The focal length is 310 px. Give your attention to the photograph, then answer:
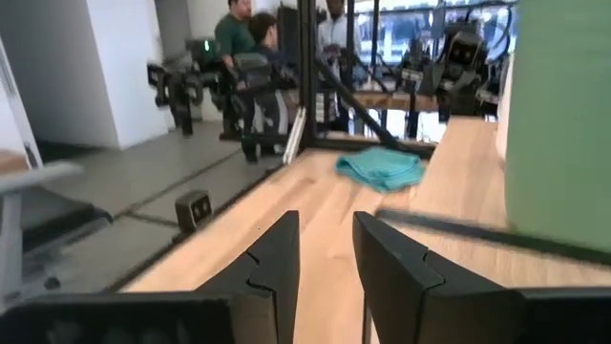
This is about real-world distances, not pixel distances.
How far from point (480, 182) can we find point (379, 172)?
0.391 meters

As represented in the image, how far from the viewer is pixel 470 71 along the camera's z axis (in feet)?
1.676

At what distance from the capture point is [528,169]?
15.2 cm

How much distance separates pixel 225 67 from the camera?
84.6 centimetres

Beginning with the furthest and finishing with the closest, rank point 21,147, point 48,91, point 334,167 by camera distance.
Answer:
1. point 48,91
2. point 21,147
3. point 334,167

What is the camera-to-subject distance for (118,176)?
3.032 m

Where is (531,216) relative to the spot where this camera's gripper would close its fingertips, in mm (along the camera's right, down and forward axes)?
(104, 4, 46)

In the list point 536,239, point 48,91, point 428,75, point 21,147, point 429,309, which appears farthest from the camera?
point 48,91

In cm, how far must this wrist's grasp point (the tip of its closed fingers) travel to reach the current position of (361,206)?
41.9

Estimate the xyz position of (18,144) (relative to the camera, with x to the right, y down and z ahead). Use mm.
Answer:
(-2848, -270, 3074)

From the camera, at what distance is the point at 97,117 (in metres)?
3.659

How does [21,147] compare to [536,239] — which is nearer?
[536,239]

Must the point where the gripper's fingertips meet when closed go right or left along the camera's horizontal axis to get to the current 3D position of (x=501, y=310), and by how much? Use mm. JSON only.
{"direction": "right", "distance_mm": 17}

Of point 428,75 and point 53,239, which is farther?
point 53,239

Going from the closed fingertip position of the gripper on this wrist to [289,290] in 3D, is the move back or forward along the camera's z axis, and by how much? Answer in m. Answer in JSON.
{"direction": "back", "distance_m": 0.039}

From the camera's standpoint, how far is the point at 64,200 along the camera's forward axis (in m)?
1.120

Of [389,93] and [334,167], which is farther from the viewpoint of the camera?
[389,93]

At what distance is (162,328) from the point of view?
1.38 inches

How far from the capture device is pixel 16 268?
94.5 centimetres

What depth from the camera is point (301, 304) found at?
0.323m

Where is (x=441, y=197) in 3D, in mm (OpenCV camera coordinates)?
(95, 18, 216)

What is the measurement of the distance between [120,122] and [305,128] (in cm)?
365.7

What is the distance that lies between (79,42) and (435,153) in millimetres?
4186

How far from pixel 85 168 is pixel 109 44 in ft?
4.580

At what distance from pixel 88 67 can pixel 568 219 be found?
4.297 metres

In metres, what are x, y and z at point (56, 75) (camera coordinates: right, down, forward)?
(-2.828, -1.095, 3.521)

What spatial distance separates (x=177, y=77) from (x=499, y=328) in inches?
34.90
